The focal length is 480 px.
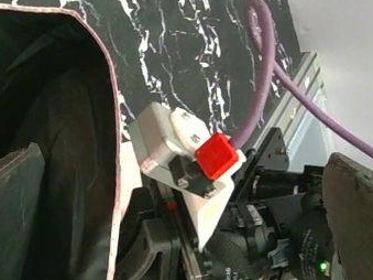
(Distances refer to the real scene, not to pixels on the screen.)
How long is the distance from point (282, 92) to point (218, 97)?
18.7 cm

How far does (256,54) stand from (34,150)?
0.50 metres

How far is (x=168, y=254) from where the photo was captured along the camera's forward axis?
0.28 meters

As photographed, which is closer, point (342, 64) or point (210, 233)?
point (210, 233)

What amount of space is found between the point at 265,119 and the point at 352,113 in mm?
227

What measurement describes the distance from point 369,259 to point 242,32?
48.9cm

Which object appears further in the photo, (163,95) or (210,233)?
(163,95)

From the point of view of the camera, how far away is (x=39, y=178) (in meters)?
0.15

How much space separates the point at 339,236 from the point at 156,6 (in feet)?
1.12

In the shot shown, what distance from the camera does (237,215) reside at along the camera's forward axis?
0.32 m

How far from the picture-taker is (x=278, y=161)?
0.65 metres

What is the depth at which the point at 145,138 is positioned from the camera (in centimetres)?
26.1

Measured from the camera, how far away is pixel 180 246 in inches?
11.05

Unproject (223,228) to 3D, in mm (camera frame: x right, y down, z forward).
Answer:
(23, 56, 312)

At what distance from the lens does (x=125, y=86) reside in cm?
40.4

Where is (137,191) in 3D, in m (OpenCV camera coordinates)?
(-0.030, 0.032, 0.304)

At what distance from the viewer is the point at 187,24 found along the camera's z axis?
0.47m

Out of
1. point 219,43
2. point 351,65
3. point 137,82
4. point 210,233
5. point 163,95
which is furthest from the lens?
point 351,65

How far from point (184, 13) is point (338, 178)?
0.37 meters

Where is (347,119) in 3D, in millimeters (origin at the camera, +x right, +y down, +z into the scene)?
(274, -36, 811)

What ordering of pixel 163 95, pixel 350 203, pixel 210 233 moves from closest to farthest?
pixel 350 203, pixel 210 233, pixel 163 95

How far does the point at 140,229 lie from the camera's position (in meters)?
0.29

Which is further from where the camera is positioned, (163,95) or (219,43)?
(219,43)
